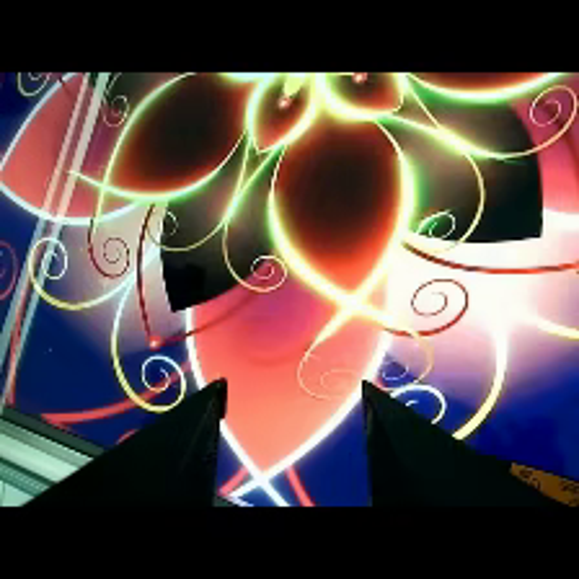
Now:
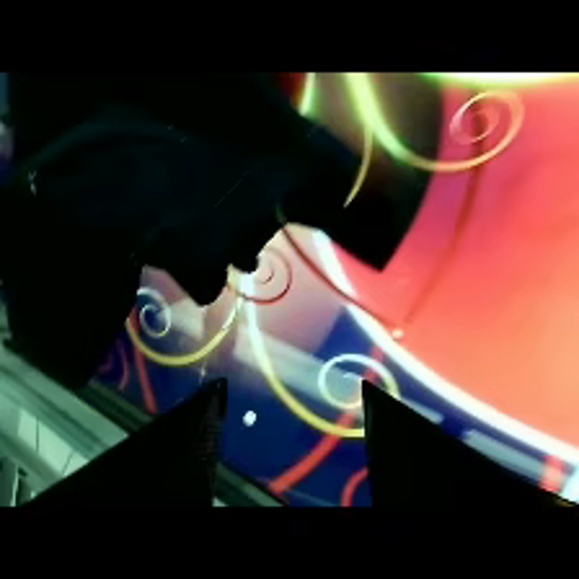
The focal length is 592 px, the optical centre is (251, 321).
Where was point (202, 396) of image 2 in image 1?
on the gripper
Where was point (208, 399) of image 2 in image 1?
on the gripper
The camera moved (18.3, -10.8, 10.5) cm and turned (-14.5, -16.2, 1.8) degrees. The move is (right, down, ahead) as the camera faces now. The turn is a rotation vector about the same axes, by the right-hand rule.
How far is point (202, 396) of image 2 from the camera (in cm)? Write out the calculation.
Same point in image 1: it moves with the camera, so can't triangulate
Estimated depth ≈ 15.5 cm
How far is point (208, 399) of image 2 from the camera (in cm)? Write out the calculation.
Same point in image 1: it moves with the camera, so can't triangulate
Estimated depth ≈ 15.3 cm
